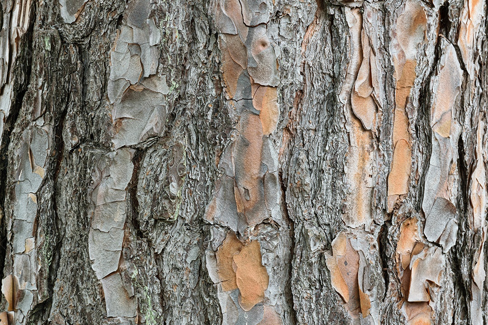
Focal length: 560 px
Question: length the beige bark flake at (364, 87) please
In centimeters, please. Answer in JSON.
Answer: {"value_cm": 9.0}

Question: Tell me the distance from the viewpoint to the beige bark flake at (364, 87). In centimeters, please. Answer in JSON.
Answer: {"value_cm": 51.5}

